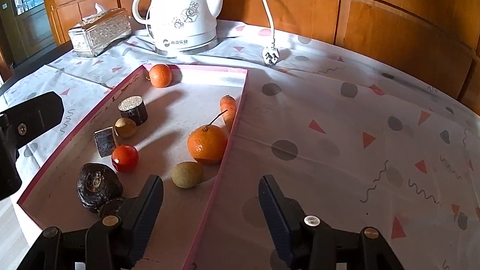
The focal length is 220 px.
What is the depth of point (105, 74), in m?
0.413
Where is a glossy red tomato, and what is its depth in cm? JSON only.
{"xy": [125, 158], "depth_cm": 20.1}
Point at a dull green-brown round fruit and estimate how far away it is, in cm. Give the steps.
Location: (187, 174)
Edge pixels: (172, 179), (203, 169)
Size in the image = sqrt((203 - 172)^2 + (179 - 169)^2) = 33 px
Physical size: about 3.0 cm
Depth = focal length * physical size / size in the image = 220 * 3.0 / 33 = 20.0 cm
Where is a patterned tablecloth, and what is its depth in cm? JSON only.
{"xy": [354, 122], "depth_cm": 25.7}
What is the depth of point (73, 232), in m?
0.069
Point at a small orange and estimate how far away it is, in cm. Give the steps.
Location: (161, 75)
Edge pixels: (160, 64), (160, 88)
Size in the image = 88 - 64 = 24 px
Physical size: about 3.8 cm
Depth = focal length * physical size / size in the image = 220 * 3.8 / 24 = 34.8 cm
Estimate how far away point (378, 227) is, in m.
0.142
